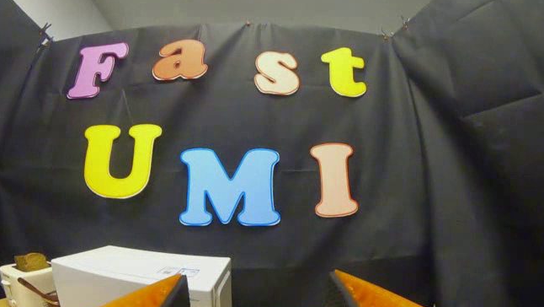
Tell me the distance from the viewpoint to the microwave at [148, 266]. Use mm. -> 519 millimeters
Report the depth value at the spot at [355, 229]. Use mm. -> 872 millimeters
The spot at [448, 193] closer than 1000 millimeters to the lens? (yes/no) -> yes
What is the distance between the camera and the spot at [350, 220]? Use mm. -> 887 millimeters
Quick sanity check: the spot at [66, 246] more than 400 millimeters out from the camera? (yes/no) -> yes
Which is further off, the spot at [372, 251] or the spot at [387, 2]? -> the spot at [387, 2]
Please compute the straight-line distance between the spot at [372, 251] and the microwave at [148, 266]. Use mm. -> 722 millimeters
